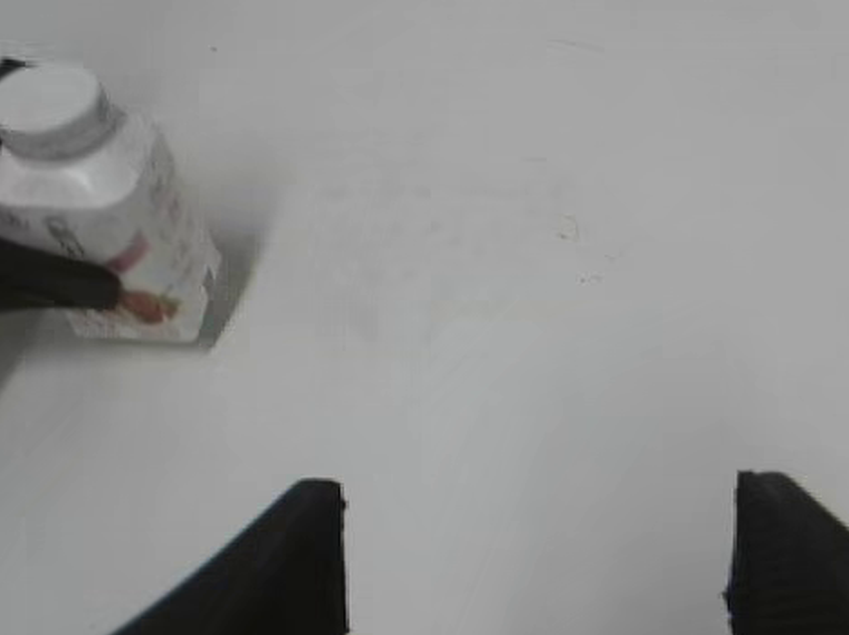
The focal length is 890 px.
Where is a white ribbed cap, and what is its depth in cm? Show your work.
Position in the image: (49, 111)
Endpoints: (1, 136), (99, 87)
Size in pixels = sqrt((99 - 1)^2 + (136 - 87)^2) = 110 px
Real size: about 3.8 cm
Distance from the camera = focal length * real size / size in pixels = 890 * 3.8 / 110 = 30.7 cm
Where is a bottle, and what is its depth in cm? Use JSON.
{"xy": [82, 183], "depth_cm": 33.0}
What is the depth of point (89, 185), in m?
0.33
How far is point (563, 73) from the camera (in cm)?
55.4
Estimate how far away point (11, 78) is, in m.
0.33
